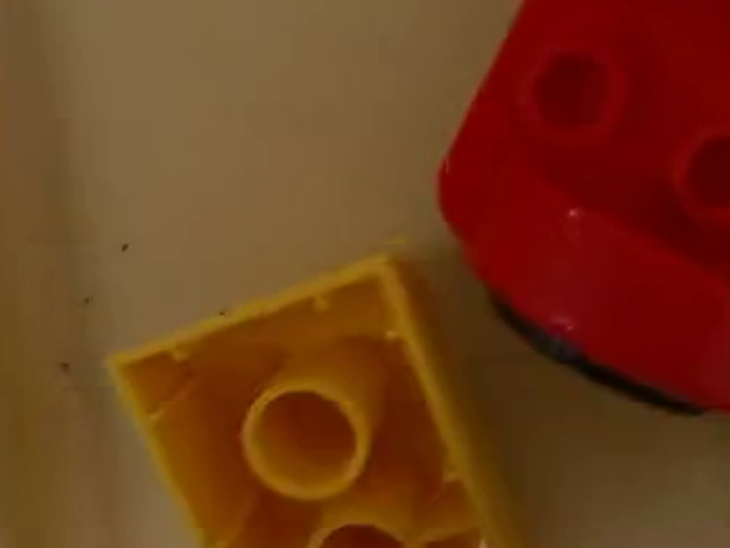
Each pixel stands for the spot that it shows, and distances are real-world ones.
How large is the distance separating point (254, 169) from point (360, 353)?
2.9 centimetres

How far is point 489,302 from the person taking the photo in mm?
108

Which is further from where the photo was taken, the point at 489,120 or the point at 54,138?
the point at 54,138

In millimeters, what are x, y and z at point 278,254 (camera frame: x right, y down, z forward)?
(-11, -2, 111)

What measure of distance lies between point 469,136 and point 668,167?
0.064 feet

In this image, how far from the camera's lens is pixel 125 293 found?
0.378ft

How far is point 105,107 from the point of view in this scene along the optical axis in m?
0.111

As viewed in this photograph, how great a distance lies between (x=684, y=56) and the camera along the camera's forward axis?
0.077m

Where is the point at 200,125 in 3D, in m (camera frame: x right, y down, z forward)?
(-0.020, -0.018, 0.110)

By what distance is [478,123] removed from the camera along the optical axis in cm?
8.5

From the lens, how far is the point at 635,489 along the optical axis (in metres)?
0.110

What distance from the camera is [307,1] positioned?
0.343 feet

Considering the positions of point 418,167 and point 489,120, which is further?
point 418,167

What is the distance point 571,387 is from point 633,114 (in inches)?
1.66

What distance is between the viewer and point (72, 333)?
11.7cm

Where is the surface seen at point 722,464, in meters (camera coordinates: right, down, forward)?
(0.046, 0.025, 0.108)

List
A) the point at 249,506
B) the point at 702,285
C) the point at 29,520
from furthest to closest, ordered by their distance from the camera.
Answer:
the point at 29,520
the point at 249,506
the point at 702,285

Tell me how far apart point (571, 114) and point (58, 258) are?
0.069 m

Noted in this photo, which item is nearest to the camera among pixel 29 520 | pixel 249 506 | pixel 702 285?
pixel 702 285

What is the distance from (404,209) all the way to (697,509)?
0.055 metres

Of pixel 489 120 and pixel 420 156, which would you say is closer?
pixel 489 120

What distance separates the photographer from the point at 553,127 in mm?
79

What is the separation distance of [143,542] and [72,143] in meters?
0.055
